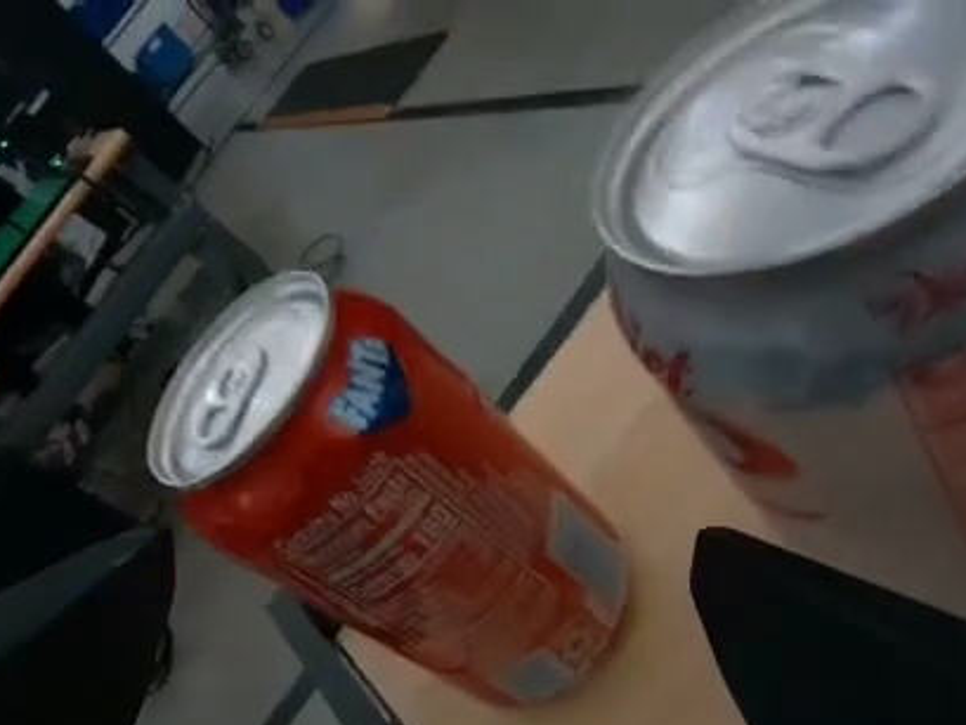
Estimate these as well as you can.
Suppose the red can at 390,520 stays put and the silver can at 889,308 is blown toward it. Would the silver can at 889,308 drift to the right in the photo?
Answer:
no
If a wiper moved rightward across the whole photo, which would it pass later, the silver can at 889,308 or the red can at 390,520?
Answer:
the silver can
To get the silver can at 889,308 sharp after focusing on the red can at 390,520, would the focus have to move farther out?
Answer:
no
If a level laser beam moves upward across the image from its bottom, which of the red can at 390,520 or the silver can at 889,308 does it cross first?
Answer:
the red can
